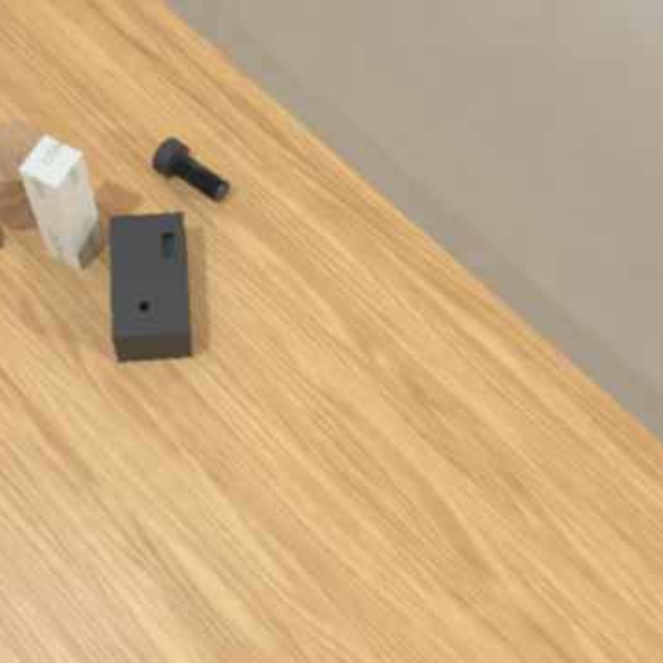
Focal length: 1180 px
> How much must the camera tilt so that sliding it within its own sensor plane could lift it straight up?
64 degrees.
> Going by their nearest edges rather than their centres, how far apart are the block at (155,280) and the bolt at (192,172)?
2.7 centimetres.
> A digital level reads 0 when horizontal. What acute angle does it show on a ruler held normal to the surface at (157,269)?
90 degrees.
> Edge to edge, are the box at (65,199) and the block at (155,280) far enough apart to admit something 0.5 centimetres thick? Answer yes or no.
Yes.
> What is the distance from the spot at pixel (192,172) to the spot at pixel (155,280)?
8.9 centimetres.
